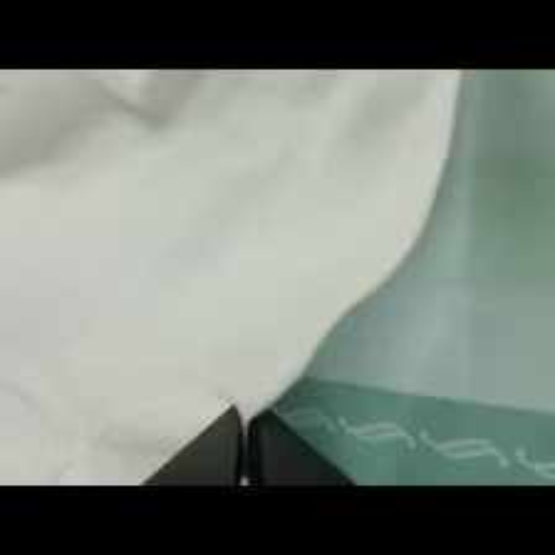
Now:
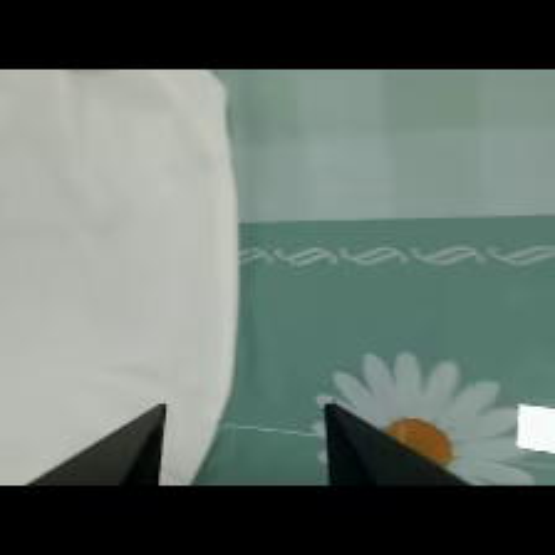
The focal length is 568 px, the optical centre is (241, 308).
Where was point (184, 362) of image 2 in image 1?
out of view
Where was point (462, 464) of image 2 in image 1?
out of view
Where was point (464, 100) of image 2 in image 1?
out of view
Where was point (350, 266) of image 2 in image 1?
out of view
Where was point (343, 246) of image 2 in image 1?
out of view
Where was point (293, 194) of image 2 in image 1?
[546, 368]
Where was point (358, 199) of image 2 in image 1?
out of view
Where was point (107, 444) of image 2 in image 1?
on the gripper
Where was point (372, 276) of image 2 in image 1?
out of view
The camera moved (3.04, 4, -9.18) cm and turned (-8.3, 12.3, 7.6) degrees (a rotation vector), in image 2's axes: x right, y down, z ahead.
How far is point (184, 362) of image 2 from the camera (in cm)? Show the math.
Match in image 1: out of view, so can't triangulate
Estimated depth ≈ 36.8 cm
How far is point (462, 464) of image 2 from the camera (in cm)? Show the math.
Match in image 1: out of view, so can't triangulate
Estimated depth ≈ 32.5 cm
